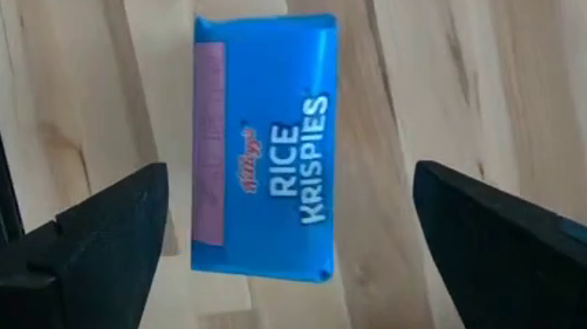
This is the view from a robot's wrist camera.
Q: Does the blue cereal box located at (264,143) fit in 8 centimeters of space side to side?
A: Yes
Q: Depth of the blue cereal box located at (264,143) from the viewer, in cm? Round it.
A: Approximately 12 centimeters
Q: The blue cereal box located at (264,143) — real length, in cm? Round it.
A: Approximately 7 centimeters
